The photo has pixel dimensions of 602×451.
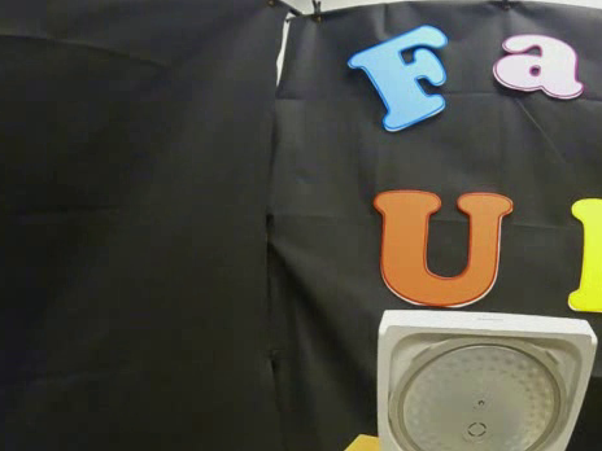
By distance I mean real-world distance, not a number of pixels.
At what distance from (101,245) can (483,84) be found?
0.907 metres

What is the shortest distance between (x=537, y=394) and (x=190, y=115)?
2.835 feet

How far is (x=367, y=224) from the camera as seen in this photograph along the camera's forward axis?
3.105 ft

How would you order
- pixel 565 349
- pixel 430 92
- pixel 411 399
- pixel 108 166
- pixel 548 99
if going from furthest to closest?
pixel 430 92, pixel 548 99, pixel 108 166, pixel 411 399, pixel 565 349

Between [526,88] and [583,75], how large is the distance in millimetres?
159

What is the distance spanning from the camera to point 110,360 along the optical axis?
0.687 metres

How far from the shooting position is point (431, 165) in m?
0.913

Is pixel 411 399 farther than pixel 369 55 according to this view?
No

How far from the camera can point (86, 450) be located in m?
0.597

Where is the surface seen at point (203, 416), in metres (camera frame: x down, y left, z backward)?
(0.452, 0.235, -0.801)

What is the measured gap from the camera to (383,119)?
0.981 meters

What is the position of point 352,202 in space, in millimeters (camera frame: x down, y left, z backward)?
(-61, -117, -968)

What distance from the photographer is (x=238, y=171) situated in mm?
963

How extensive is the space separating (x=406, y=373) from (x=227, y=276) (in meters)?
0.606

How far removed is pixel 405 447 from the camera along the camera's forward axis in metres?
0.387

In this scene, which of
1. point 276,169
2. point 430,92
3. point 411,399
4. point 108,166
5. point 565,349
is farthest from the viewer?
point 276,169

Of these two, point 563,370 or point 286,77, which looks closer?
point 563,370

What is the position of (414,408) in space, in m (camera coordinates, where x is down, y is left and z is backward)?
(0.216, -0.115, -0.380)

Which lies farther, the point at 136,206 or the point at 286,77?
the point at 286,77

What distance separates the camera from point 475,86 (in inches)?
35.31

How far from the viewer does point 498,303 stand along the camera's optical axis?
79.4 centimetres

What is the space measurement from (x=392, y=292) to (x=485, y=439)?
1.789 ft

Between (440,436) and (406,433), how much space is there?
3.9 centimetres
